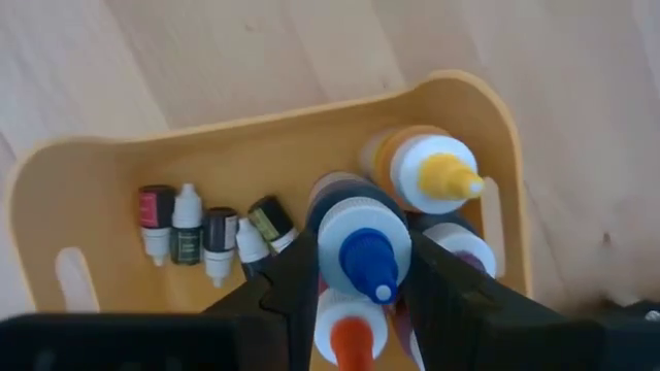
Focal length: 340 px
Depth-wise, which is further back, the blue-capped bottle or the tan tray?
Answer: tan tray
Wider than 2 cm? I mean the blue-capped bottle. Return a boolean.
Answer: true
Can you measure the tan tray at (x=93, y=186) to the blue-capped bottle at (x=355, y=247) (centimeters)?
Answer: 14.2
